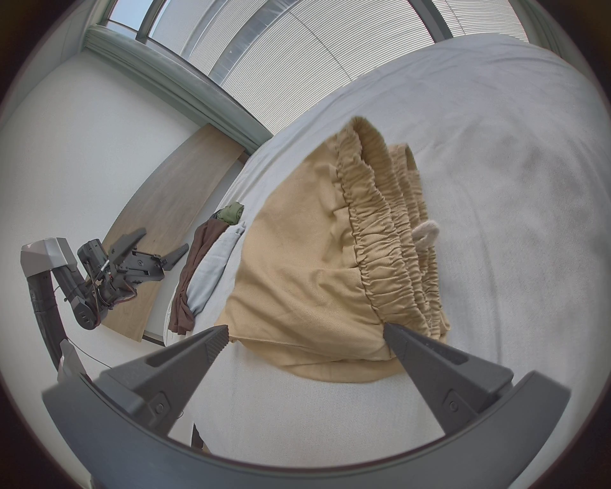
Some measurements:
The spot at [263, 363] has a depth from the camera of 0.159 m.
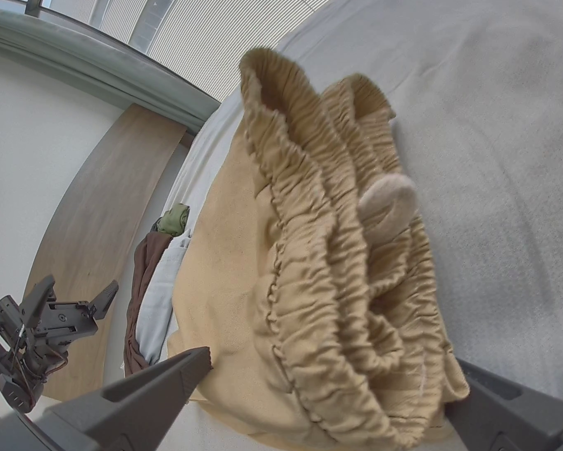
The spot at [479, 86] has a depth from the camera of 0.079 m.
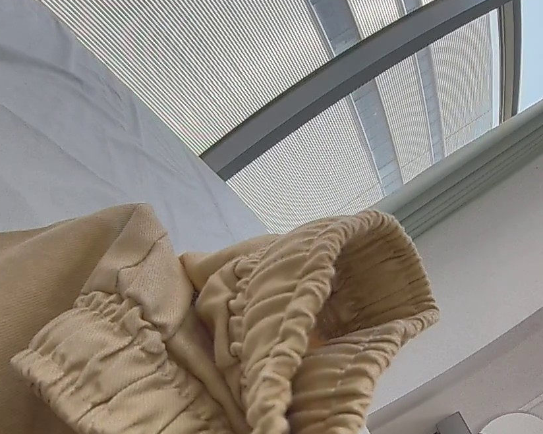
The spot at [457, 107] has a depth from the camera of 1.724 m.
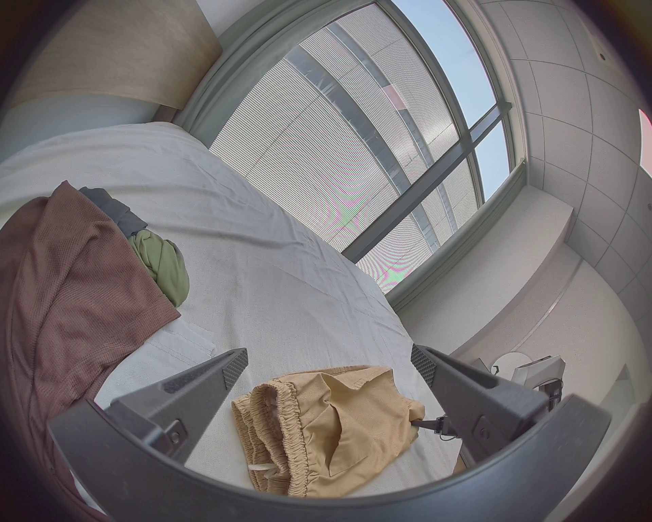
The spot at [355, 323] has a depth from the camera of 0.649 m.
